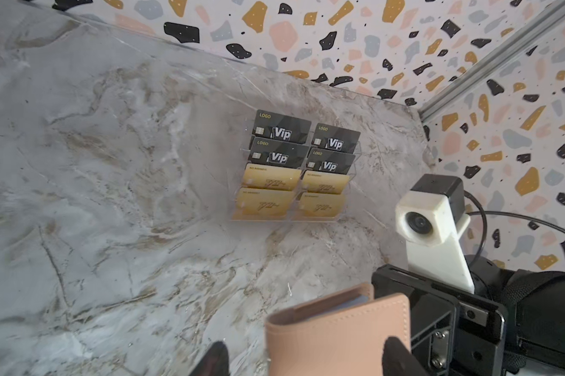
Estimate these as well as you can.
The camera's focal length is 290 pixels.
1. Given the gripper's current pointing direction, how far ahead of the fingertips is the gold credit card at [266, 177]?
~31.9 cm
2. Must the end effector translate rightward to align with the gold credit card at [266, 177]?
nope
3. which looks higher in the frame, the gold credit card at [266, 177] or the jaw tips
the gold credit card at [266, 177]
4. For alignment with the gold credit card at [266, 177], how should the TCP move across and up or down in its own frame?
5.1 cm to the left / 7.6 cm down
